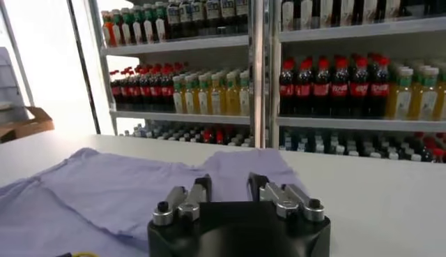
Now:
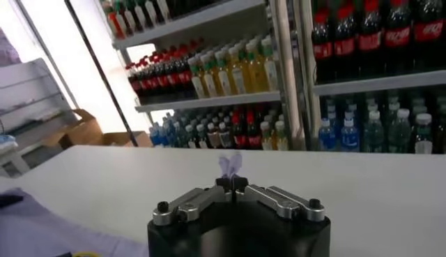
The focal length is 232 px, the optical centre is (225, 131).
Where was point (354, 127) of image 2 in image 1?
hidden
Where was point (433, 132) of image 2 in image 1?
hidden
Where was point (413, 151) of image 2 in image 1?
hidden
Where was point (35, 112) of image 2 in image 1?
out of view
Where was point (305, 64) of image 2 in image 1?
[271, 99]
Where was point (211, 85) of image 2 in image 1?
[190, 103]
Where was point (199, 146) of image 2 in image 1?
hidden
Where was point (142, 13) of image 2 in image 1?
[139, 29]
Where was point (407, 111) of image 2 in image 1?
[343, 147]
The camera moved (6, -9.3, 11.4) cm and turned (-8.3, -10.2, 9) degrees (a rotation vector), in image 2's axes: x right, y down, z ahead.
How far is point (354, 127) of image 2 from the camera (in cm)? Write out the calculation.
Match in image 1: hidden, so can't triangulate
Estimated depth ~ 85.6 cm
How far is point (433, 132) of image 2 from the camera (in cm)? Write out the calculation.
Match in image 1: hidden, so can't triangulate
Estimated depth ~ 76.1 cm
